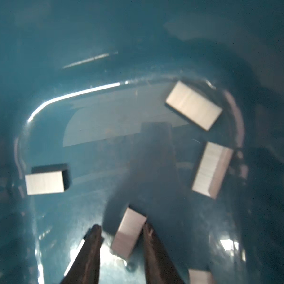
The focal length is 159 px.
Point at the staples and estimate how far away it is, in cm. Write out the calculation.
Position in the image: (129, 233)
Opposite edges: (117, 257), (137, 212)
Size in pixels = √((137 − 117)² + (257 − 212)²) = 49 px
Actual size ≈ 2.9 cm
Distance = focal length × actual size / size in pixels = 159 × 2.9 / 49 = 9.4 cm
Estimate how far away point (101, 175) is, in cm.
9.8
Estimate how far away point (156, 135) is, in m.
0.091
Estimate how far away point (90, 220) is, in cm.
10.1
